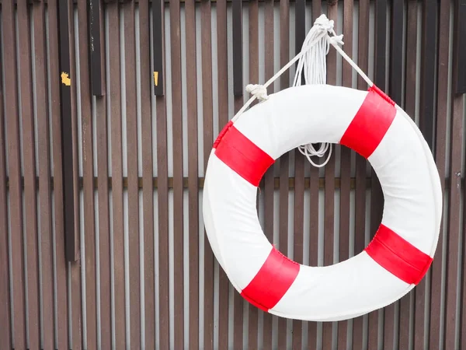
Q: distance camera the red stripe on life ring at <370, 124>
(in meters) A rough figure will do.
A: It's roughly 1.5 metres from the lens.
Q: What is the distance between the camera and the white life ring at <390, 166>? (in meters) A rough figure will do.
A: 1.6 metres or so.
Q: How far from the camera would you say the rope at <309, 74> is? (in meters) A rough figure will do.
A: 1.6 metres from the camera.
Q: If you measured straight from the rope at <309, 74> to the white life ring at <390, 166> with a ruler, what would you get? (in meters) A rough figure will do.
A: About 0.4 metres.
